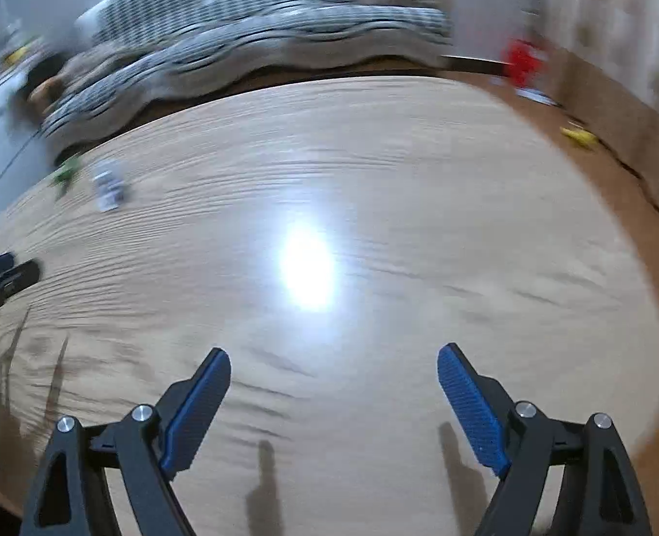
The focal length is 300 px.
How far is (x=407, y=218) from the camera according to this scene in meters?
0.21

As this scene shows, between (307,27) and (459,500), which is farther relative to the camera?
(307,27)

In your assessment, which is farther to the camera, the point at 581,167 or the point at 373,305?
the point at 581,167

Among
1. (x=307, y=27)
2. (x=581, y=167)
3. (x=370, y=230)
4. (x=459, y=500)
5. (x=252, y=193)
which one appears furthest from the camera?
(x=581, y=167)

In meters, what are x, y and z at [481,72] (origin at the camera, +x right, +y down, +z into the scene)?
(1.044, -1.360, 1.544)

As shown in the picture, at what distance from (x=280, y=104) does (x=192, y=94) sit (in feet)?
2.27

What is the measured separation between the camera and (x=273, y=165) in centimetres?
25.8

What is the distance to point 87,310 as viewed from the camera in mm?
186

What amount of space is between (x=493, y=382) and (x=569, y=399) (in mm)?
105

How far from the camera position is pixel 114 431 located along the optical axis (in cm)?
5.9

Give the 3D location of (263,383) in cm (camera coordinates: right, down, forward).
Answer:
(-3.6, 6.2, 15.0)

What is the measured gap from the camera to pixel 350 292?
17.8 cm

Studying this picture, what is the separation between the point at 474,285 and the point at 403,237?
5.8cm

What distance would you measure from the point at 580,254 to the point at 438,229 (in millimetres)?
128

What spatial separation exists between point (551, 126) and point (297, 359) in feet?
5.67

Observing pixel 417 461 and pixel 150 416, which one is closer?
pixel 150 416

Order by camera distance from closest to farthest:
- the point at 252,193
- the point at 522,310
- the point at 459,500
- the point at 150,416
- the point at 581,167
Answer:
1. the point at 150,416
2. the point at 459,500
3. the point at 522,310
4. the point at 252,193
5. the point at 581,167

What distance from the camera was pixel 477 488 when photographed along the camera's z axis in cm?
10.6

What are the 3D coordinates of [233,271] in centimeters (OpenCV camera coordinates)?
(-6.5, 0.2, 19.4)

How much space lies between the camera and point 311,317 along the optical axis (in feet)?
0.56

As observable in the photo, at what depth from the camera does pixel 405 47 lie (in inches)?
30.55

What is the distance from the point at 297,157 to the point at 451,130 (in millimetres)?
167

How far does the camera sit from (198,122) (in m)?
0.34
